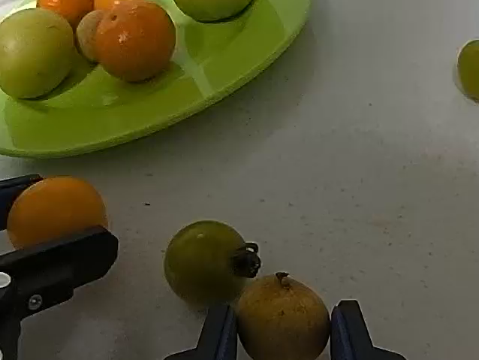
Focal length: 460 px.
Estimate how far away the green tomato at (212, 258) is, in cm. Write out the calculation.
Physical size: about 2.8 cm
Opposite edges: (180, 298), (235, 230)
Size in the image = sqrt((235 - 180)^2 + (298 - 230)^2) = 87 px
Depth = focal length * physical size / size in the image = 460 * 2.8 / 87 = 14.8 cm
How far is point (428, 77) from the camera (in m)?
0.21
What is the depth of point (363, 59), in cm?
22.3
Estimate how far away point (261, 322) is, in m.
0.12
